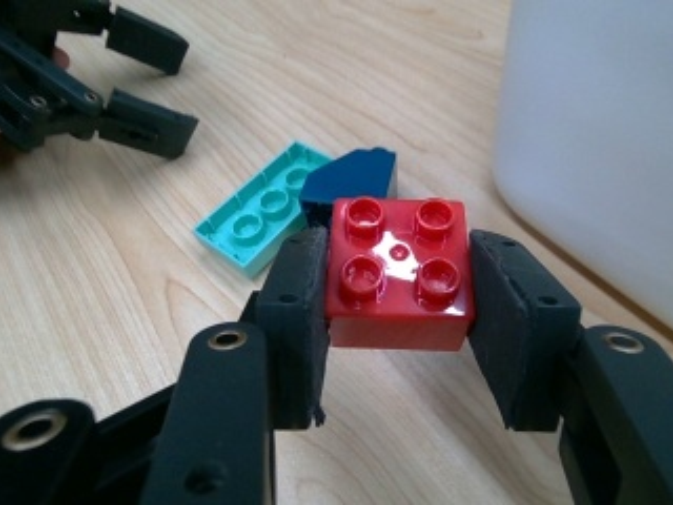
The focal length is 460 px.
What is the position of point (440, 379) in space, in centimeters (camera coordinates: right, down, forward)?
(3.6, 4.3, 15.4)

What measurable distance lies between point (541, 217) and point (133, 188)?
188 mm

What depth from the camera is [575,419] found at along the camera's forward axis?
7.0 centimetres

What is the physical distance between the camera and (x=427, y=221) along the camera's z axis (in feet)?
0.383

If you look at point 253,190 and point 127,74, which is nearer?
point 253,190

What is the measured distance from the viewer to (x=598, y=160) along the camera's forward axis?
12.8 centimetres

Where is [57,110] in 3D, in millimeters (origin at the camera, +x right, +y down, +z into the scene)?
(-112, -57, 190)

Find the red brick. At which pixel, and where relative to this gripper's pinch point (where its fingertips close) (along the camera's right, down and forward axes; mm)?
[398, 272], offset (-1, -2, -7)

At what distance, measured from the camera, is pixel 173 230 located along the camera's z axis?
21.0 cm

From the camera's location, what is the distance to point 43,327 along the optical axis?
0.619ft

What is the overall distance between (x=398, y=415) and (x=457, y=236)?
0.069 m

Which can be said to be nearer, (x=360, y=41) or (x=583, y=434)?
(x=583, y=434)

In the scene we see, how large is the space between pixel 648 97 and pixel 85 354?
200 mm

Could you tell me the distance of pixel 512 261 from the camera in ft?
0.284

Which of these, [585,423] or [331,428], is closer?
[585,423]

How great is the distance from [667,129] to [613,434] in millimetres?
84

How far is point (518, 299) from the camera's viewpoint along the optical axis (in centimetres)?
7.6

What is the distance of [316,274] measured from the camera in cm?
8.8
